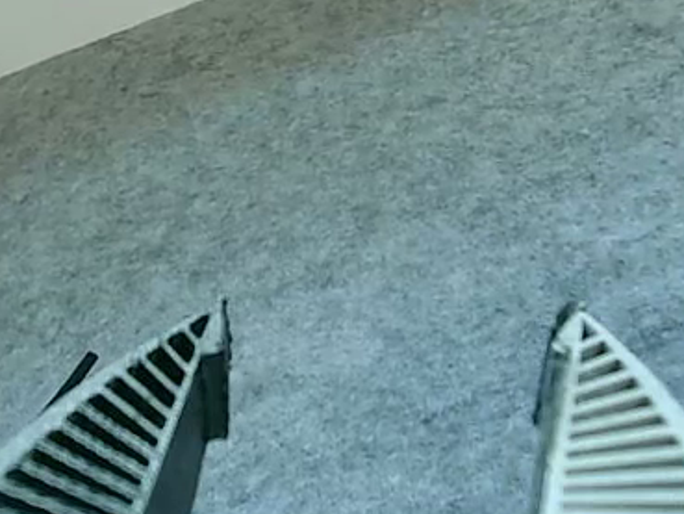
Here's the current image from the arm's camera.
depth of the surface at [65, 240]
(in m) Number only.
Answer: 0.325
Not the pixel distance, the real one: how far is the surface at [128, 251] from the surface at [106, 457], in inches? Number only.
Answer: 8.9
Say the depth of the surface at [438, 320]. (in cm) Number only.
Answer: 26.0
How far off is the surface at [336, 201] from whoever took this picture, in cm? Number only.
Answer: 30.6
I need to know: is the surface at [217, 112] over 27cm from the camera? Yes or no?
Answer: Yes.
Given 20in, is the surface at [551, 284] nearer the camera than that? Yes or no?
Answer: Yes.
